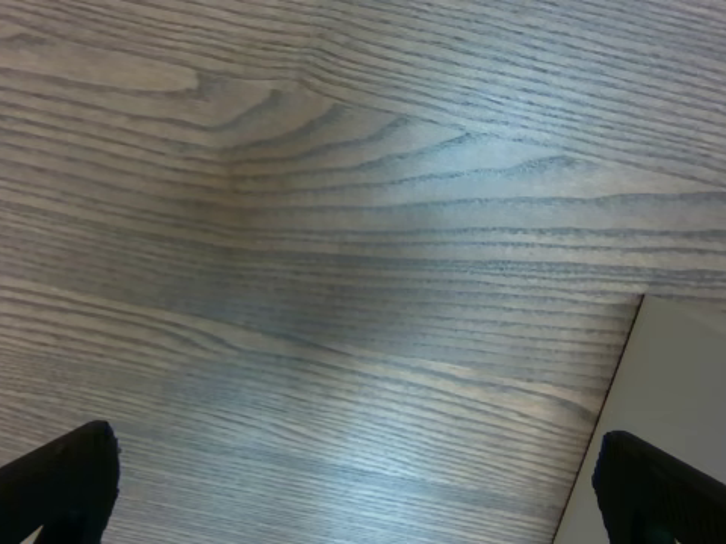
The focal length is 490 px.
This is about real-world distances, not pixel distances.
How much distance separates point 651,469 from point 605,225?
192 mm

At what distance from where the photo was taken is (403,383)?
26.7cm

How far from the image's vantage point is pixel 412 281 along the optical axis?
0.835 ft

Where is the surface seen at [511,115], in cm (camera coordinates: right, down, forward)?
(7.1, -7.5, 23.5)

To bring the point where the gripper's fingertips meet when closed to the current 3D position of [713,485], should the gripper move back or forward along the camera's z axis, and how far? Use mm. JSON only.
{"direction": "back", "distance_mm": 25}

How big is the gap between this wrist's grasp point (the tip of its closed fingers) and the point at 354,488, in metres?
0.209

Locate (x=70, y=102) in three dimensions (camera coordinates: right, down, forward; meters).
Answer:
(-0.142, -0.082, 0.235)

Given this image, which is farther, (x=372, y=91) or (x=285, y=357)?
(x=285, y=357)

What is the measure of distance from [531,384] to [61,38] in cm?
29.3

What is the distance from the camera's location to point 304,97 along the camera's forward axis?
23.4cm

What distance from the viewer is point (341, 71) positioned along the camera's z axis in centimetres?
23.1

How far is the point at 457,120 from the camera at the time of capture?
0.236 metres

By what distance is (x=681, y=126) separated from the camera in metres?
0.236

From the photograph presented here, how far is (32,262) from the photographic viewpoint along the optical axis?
0.254 meters

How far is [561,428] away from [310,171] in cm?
19.6

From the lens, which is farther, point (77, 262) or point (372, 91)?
point (77, 262)

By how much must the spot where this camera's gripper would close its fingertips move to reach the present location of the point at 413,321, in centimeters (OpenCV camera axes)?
(2.8, -0.8, 16.4)

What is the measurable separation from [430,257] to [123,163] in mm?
160

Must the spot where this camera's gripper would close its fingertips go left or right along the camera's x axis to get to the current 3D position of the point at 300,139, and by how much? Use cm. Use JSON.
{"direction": "left", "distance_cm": 2.9}

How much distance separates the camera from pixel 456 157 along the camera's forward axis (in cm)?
24.0

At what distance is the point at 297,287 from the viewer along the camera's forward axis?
0.838 ft

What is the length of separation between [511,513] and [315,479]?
11.7cm

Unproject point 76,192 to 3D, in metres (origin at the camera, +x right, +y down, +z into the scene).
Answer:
(-0.144, -0.040, 0.245)

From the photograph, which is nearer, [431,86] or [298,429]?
[431,86]

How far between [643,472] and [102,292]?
10.07 inches
